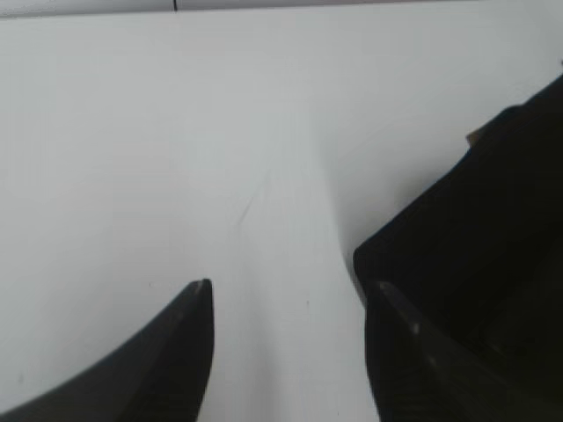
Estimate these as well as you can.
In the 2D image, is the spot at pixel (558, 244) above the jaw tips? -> yes
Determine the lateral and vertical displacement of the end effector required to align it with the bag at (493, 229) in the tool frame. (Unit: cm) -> right: 8.0 and up: 0.2
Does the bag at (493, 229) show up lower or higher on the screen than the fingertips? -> higher
